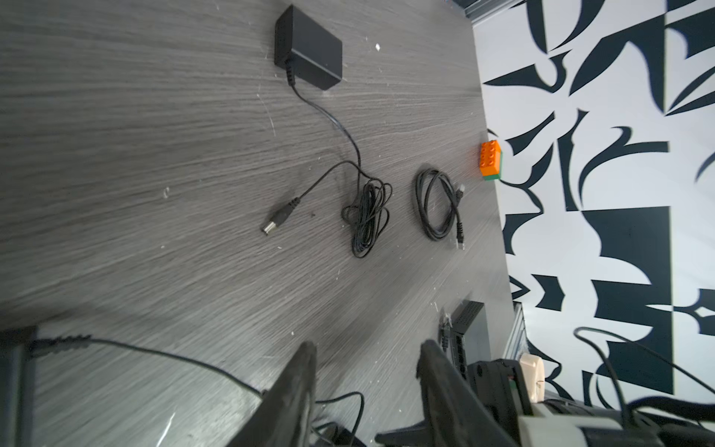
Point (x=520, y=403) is 13.5 centimeters above the table.
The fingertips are 11.2 centimeters off the table.
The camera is 17.9 centimeters above the table.
